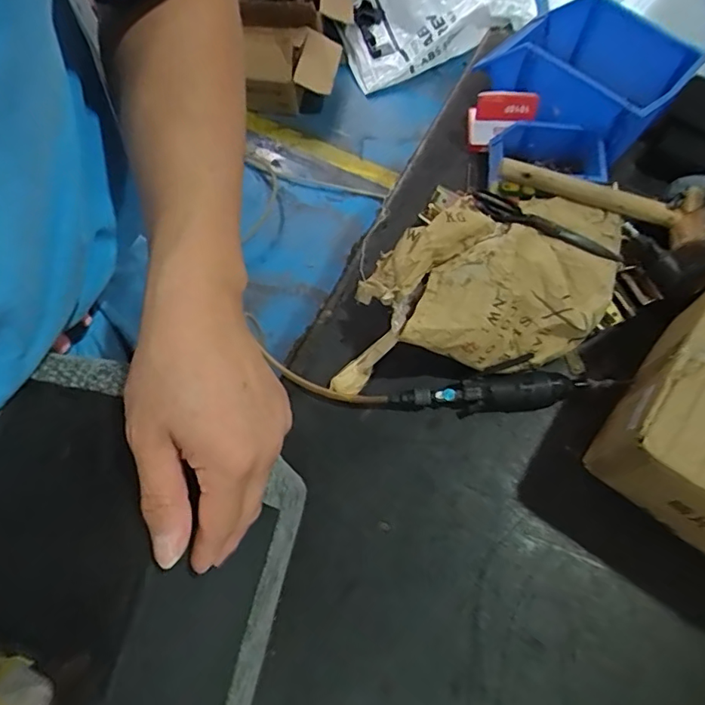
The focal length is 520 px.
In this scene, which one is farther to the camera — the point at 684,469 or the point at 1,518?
the point at 684,469

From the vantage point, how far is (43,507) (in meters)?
0.275

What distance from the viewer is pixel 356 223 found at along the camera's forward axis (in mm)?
1284

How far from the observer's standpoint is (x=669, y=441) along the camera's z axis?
0.562 meters

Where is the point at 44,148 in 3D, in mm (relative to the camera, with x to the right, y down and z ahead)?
(-141, -94, 238)

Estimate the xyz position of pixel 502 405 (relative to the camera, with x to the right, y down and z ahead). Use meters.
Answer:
(0.212, 0.075, 0.734)

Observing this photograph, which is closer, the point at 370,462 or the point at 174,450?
the point at 174,450

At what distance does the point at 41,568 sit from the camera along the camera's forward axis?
0.869 ft

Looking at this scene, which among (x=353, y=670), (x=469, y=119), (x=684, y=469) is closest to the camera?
(x=684, y=469)

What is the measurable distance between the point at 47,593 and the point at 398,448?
1.715 feet

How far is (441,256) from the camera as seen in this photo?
67.7cm

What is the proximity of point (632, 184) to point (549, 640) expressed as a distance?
69.7 cm

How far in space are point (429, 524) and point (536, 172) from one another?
50.5 cm

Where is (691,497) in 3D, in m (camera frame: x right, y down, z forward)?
(0.361, 0.154, 0.554)

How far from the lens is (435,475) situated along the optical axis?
28.45 inches

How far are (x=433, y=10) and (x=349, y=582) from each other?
127.4cm

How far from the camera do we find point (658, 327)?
29.23 inches

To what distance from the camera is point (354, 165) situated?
4.388 feet

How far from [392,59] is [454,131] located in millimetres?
601

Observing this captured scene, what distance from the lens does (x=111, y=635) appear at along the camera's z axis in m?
0.253

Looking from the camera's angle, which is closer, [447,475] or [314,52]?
[447,475]

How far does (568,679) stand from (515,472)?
0.813ft

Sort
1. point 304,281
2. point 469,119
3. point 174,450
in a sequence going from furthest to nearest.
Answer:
1. point 304,281
2. point 469,119
3. point 174,450
